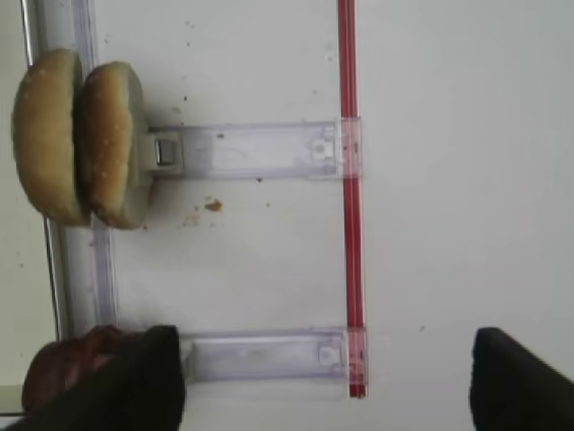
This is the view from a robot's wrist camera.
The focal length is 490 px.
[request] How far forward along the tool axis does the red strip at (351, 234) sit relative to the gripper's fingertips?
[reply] roughly 20.0 cm
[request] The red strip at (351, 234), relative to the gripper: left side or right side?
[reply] right
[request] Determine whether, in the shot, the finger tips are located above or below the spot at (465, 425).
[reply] above
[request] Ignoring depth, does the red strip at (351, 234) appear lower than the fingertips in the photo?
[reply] no
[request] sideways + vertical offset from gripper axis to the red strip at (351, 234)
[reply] 1.6 cm right, 4.8 cm down
